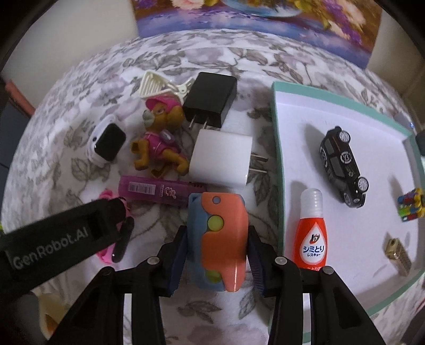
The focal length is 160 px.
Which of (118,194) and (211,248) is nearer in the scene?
(211,248)

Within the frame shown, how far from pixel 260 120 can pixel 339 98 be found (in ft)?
0.341

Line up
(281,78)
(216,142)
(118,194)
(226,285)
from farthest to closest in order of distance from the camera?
(281,78) → (118,194) → (216,142) → (226,285)

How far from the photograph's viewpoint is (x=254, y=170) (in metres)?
0.137

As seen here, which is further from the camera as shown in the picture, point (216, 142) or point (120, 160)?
point (120, 160)

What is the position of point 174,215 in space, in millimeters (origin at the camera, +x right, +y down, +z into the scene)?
(-35, 24, 131)

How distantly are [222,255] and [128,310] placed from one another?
0.117 meters

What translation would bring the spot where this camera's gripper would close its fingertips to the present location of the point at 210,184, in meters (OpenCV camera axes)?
(-0.005, -0.039, 0.003)

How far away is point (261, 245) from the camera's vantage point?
0.297 ft

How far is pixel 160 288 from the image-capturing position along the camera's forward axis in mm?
62

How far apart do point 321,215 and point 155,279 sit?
117mm

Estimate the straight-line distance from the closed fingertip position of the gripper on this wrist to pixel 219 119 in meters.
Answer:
0.097

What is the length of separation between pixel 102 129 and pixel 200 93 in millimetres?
103

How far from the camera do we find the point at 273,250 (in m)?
0.086

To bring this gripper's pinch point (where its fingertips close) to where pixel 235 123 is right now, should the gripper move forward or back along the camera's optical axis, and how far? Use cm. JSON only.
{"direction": "forward", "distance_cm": 2.3}

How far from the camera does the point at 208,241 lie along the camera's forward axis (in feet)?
0.323

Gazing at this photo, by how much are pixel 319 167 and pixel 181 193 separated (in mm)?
126

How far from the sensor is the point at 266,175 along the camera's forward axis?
0.135 meters

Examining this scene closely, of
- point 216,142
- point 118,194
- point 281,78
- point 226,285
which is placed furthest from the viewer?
point 281,78

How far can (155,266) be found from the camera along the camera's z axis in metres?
0.071

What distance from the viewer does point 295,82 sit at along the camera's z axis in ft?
0.547

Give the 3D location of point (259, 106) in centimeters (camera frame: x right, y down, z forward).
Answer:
(4.8, -8.7, 15.6)

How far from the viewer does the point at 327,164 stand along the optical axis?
0.377 ft

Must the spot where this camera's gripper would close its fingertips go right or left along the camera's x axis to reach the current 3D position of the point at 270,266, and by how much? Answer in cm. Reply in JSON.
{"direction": "right", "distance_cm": 2.7}

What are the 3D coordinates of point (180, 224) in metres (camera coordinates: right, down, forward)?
(-0.029, 0.031, 0.129)

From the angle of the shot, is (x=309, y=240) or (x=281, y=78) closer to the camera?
(x=309, y=240)
